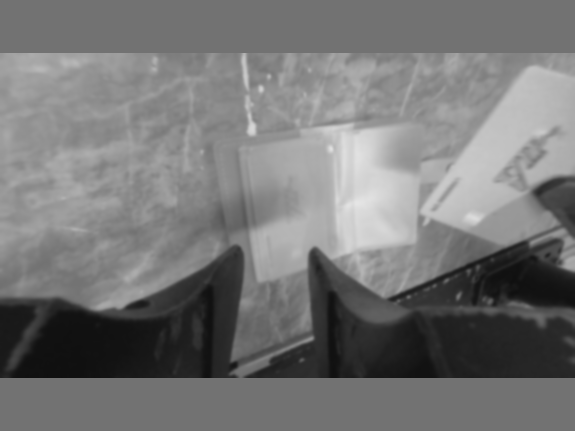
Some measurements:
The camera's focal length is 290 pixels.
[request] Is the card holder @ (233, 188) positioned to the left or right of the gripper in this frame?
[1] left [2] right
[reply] [1] left
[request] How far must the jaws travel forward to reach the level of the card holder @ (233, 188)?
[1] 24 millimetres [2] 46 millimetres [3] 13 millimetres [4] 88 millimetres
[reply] [2] 46 millimetres
